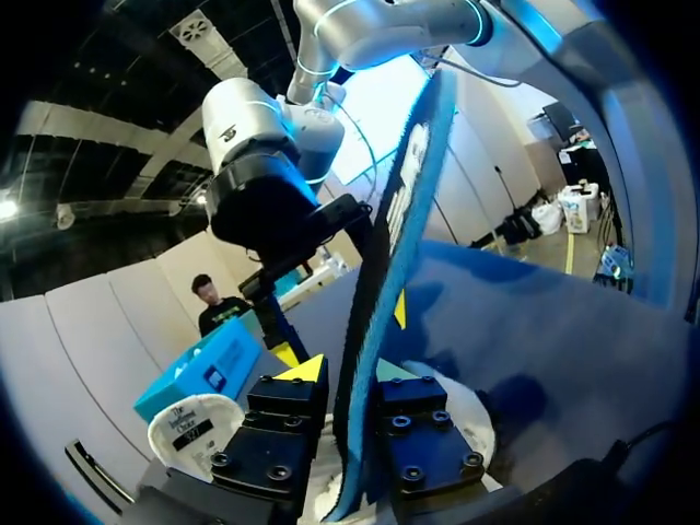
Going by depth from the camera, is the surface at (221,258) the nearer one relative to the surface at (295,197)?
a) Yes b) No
b) No
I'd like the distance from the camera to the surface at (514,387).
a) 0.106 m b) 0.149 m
b) 0.149 m
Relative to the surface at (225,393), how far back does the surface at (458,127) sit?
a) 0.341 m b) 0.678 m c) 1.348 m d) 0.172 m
c) 1.348 m
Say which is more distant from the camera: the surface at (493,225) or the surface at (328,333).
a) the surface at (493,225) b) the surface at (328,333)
a) the surface at (493,225)
